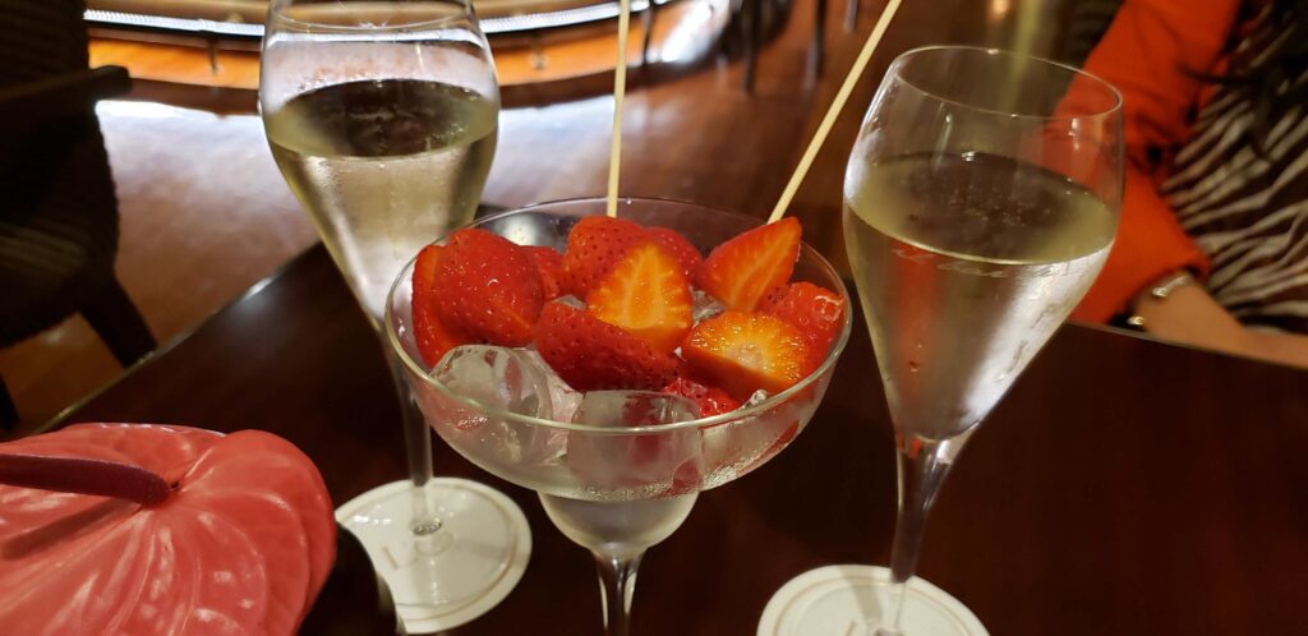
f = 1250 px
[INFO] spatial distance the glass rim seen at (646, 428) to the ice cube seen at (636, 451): 0.8 cm
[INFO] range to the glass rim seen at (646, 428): 26.2 cm
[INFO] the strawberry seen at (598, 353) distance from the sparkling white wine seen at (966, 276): 9.6 cm
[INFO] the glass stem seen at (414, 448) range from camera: 41.7 cm
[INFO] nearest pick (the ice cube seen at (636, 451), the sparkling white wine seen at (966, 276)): The ice cube
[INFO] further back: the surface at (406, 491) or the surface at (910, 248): The surface at (406, 491)
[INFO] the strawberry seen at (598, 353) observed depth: 29.1 cm
